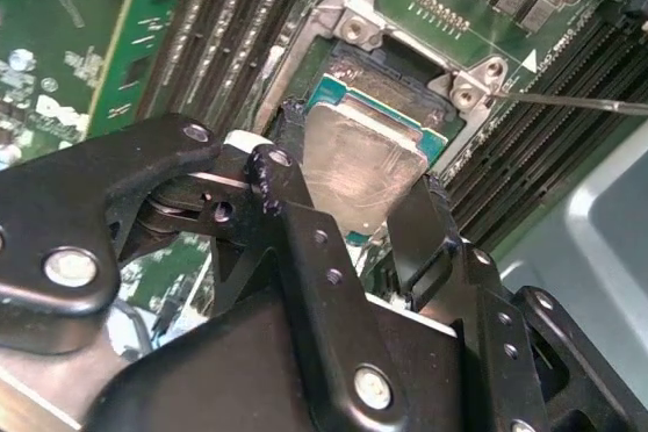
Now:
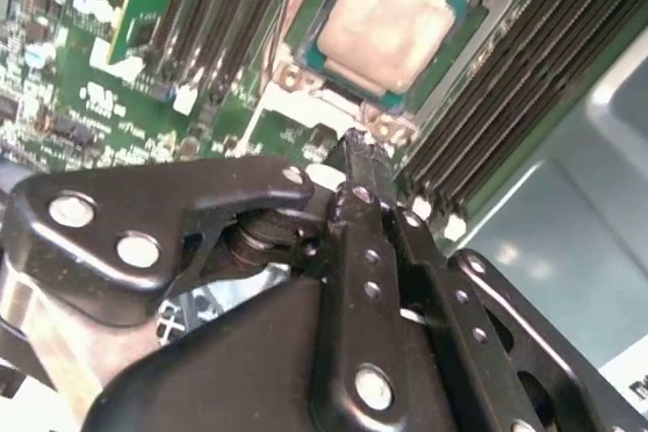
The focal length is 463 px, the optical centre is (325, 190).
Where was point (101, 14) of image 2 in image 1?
[66, 119]
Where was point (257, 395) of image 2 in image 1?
on the gripper
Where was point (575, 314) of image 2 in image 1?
out of view
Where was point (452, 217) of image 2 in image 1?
hidden
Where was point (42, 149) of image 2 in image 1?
hidden
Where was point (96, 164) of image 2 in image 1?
hidden
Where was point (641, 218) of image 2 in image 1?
[614, 358]
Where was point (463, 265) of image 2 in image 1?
on the gripper
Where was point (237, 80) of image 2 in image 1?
hidden
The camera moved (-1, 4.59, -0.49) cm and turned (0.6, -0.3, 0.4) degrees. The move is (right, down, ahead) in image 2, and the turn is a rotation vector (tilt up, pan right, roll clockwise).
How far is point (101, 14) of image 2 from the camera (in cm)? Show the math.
Same point in image 1: (66, 119)
Lens distortion: small
Without the rotation = (66, 119) rotated by (-0.6, 0.3, -0.4) degrees = (69, 126)
Disparity in y = 126 − 14 = 112 px
Pixels from centre = 126 − 190 = -64 px
Depth = (focal length × move down − pixels from centre × move ahead) ÷ disparity = (463 × 4.59 − (-64) × (-0.49)) ÷ 112 = (2125.17 − 31.36) ÷ 112 = 2093.81 ÷ 112 = 18.7 cm
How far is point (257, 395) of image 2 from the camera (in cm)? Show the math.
Same point in image 1: it moves with the camera, so can't triangulate
Depth by eye ≈ 6.0 cm
